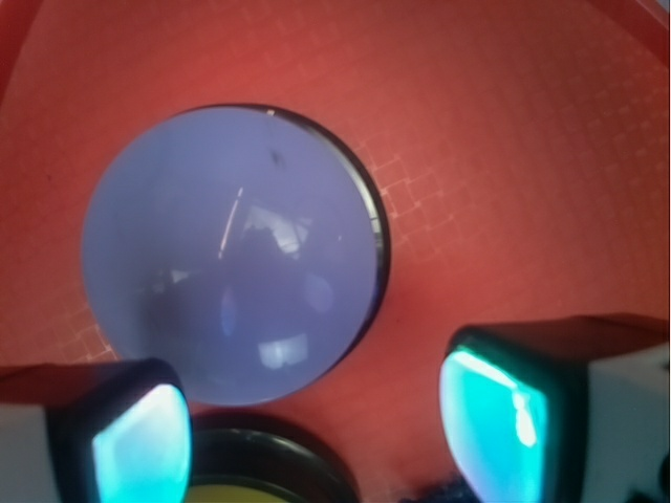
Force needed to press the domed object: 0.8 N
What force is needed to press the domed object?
The force needed to press the domed object is 0.8 N.
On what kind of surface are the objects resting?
A red, textured surface.
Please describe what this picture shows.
A glossy lavender dome with a black rim rests on a red textured surface, with a black-rimmed object with a yellow area partly visible below it and two gripper fingers with glowing teal tips at the lower edges.
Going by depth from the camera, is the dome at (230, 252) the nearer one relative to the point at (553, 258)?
yep
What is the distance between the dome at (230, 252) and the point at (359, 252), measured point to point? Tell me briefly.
About 2.8 centimeters apart.
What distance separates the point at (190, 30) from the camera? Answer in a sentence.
It's about 10.5 centimeters away.
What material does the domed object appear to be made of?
It appears to be made of smooth, glossy plastic.
